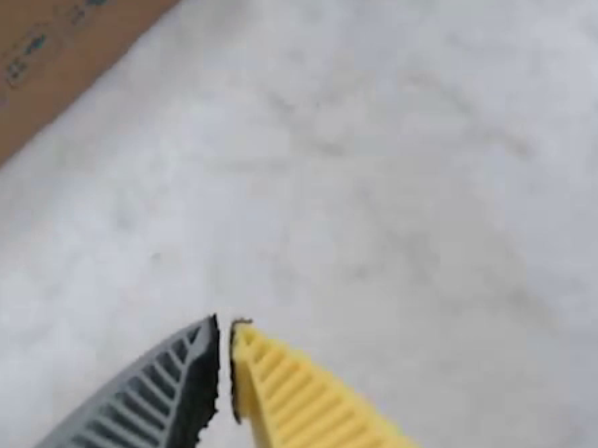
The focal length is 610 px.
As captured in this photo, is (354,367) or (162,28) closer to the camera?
(354,367)

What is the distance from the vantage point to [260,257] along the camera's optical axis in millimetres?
187

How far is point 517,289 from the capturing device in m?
0.18

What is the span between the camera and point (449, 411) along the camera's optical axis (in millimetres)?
168

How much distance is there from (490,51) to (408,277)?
0.08 meters

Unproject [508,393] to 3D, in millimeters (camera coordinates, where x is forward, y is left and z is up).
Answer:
(168, -57, -46)

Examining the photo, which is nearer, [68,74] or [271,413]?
[271,413]

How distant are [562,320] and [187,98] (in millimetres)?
135

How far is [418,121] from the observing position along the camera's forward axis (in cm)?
19.4

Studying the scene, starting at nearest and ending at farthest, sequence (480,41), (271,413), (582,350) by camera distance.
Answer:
(271,413) < (582,350) < (480,41)

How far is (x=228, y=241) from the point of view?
0.623 feet

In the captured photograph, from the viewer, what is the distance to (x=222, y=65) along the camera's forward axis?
0.21 meters

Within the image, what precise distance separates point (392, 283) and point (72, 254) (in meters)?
0.10

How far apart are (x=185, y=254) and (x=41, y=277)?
0.05m

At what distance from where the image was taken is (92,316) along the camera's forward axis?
0.616 feet

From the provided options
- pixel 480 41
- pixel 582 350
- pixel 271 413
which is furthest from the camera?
pixel 480 41

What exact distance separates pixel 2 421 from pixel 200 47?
0.452ft

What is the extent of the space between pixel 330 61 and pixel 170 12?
0.06 meters

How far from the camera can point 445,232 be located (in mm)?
183

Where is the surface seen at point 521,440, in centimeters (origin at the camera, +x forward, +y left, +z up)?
(16.4, -5.9, -5.8)

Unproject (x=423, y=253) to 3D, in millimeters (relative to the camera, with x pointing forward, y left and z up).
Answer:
(182, -37, -9)

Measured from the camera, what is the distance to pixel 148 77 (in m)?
0.21

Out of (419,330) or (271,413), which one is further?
(419,330)
